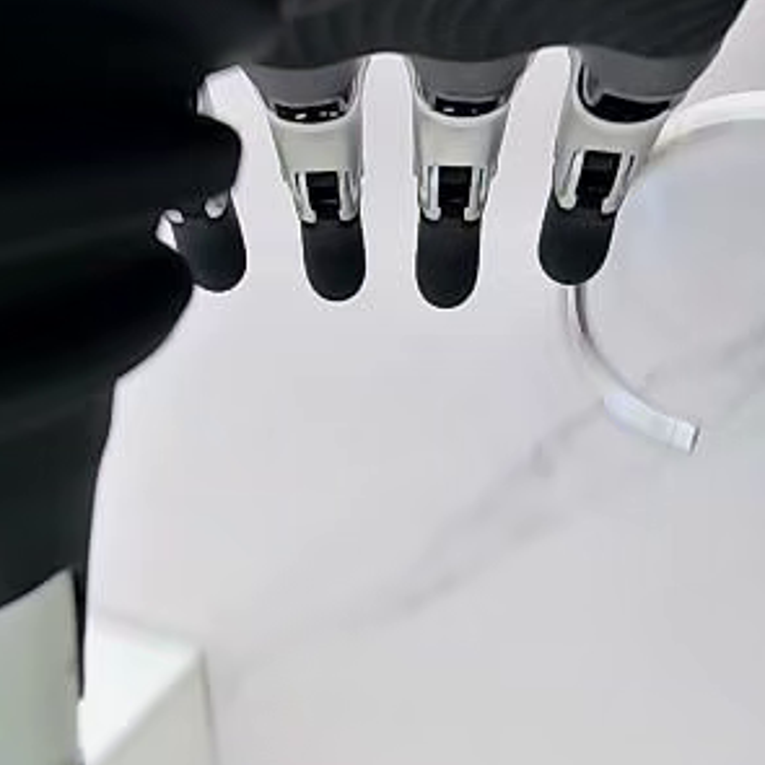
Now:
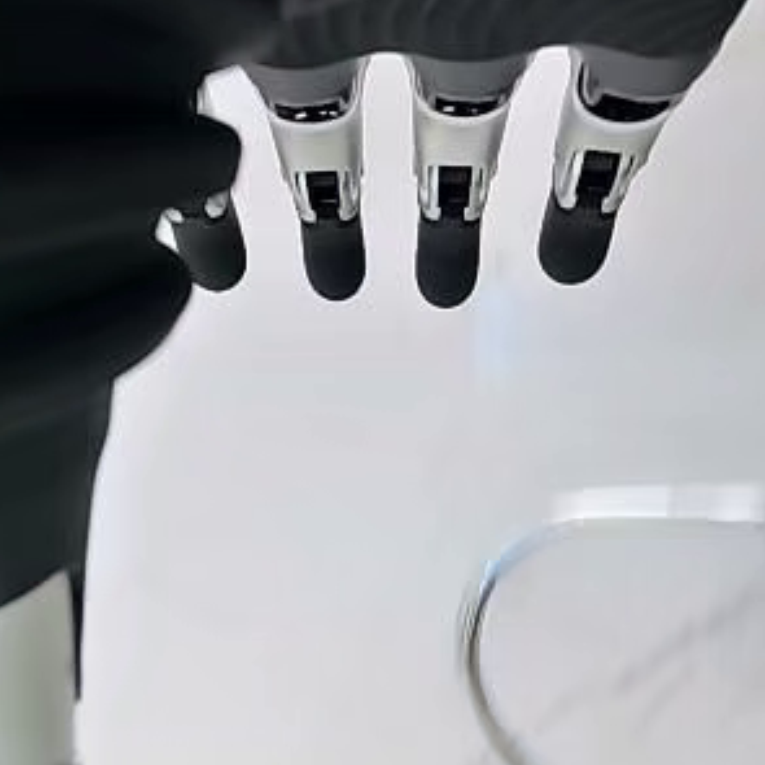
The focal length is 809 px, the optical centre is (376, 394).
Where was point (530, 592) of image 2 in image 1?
[644, 251]
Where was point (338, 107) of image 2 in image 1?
on the gripper
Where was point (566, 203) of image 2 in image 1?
on the gripper
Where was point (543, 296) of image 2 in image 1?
out of view
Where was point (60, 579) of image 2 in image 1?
on the gripper
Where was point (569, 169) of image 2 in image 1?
on the gripper
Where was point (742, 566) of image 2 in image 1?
out of view
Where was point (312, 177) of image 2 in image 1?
on the gripper
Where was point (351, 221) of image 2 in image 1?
on the gripper
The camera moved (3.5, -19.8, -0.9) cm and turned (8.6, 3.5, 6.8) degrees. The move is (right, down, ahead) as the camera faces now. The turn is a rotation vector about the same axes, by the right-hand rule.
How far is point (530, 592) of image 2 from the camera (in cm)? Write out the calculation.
Same point in image 1: (644, 251)
Lens distortion: small
With the camera's turn undone = (644, 251) rotated by (-8.6, -3.5, -6.8) degrees = (575, 348)
Shift in y = 348 - 592 = -244 px
Pixels from centre = 348 - 394 = -46 px
Depth = (focal length · move down - pixels from centre · move ahead) / shift = (809 · (-19.8) - (-46) · (-0.9)) / (-244) = (-16018.2 - 41.4) / (-244) = -16059.6 / (-244) = 65.8 cm
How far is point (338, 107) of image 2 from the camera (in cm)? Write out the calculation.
Same point in image 1: it moves with the camera, so can't triangulate
Depth ≈ 13.2 cm
